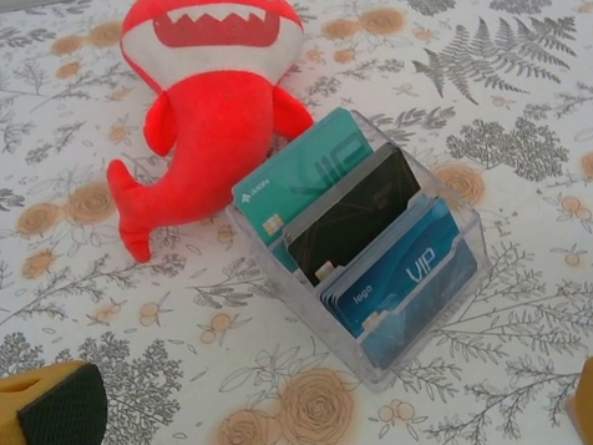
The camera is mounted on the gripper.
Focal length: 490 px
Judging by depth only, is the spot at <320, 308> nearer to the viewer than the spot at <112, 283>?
Yes
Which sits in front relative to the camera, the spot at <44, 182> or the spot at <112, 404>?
The spot at <112, 404>
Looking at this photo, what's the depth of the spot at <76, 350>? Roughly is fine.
31 centimeters
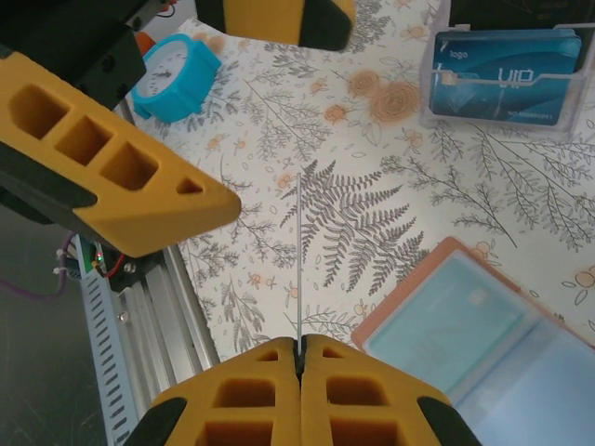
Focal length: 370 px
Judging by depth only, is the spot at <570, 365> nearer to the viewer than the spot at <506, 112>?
Yes
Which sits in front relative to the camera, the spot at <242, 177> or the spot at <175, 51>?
The spot at <242, 177>
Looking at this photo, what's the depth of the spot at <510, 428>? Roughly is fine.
21 centimeters
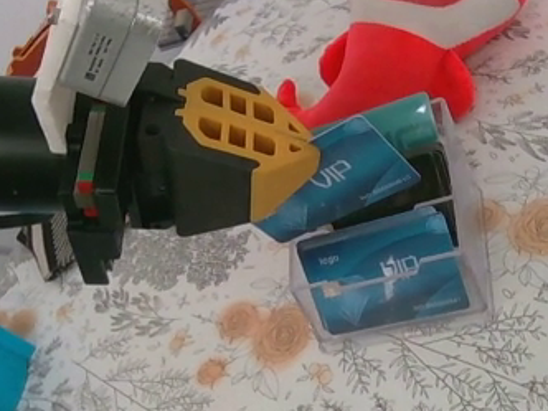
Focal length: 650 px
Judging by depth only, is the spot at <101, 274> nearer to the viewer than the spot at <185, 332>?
Yes
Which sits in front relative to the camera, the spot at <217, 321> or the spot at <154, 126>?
The spot at <154, 126>
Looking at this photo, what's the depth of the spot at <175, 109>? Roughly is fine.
26 centimeters
